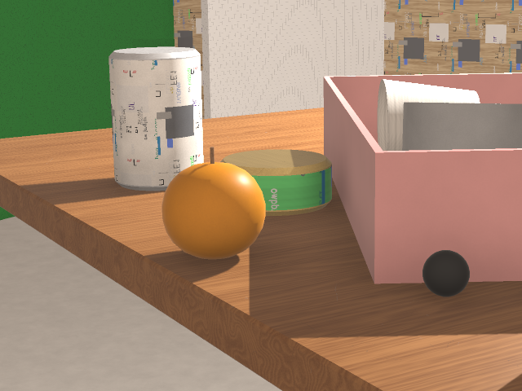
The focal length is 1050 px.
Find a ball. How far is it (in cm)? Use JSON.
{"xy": [445, 273], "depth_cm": 55.3}
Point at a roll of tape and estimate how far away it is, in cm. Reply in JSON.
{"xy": [461, 126], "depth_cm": 73.2}
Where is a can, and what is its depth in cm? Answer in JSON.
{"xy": [288, 178], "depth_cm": 74.5}
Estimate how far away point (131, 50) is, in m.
0.858
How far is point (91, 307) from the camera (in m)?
3.495
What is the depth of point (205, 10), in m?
3.610
